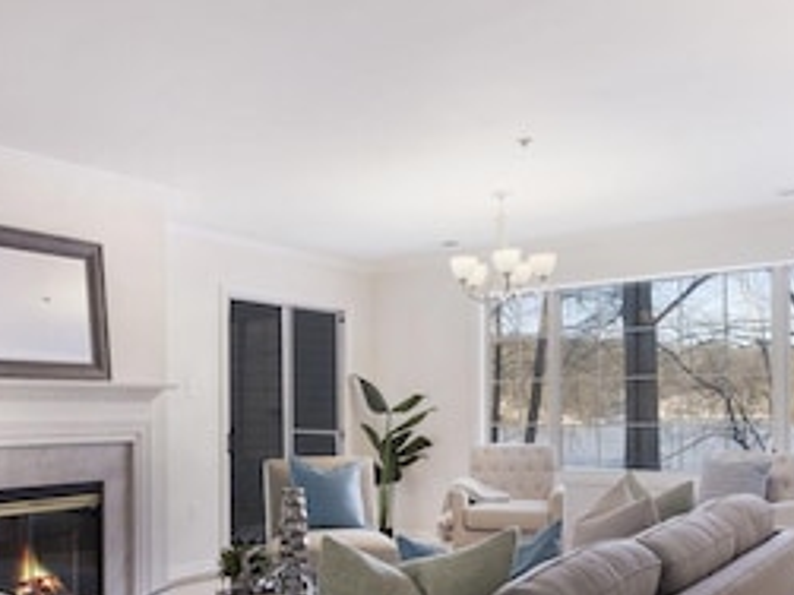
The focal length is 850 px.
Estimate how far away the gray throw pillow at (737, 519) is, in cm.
260.0
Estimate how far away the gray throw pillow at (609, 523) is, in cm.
275.0
